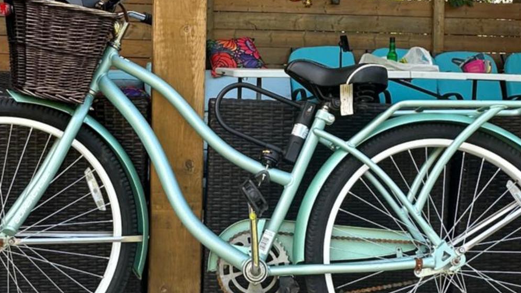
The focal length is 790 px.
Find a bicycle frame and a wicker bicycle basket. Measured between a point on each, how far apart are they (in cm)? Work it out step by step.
Bicycle frame: at (286, 179), depth ≈ 190.1 cm
Wicker bicycle basket: at (55, 46), depth ≈ 181.8 cm
Offset across the image ≈ 62.3 cm
Depth offset = 190.1 - 181.8 = 8.3 cm
Total distance = √(offset across the image² + depth offset²) = √(62.3² + 8.3²) = 62.9 cm
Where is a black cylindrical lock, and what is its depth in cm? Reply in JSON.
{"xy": [300, 131], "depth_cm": 188.8}
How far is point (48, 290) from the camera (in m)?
2.061
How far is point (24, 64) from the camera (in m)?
1.835
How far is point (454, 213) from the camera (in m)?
2.075
